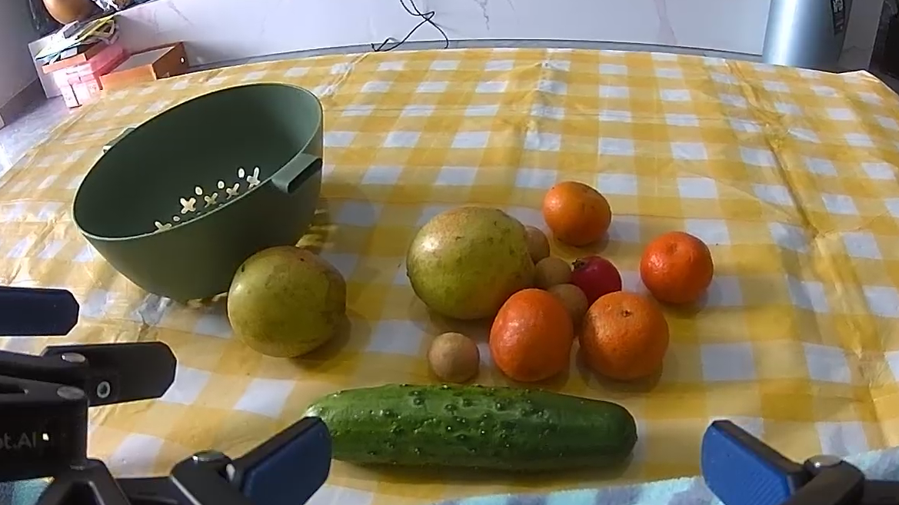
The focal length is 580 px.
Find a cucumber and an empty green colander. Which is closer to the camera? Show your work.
Cucumber: pixel (472, 426), depth ≈ 24.6 cm
Empty green colander: pixel (199, 199), depth ≈ 43.7 cm
Comparison: 24.6 < 43.7
Answer: cucumber
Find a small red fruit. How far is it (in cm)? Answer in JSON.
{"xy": [595, 276], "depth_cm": 32.6}
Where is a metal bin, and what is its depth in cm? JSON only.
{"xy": [807, 8], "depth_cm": 132.2}
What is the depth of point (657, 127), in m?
0.49
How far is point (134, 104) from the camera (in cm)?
63.0
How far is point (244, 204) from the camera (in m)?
0.30
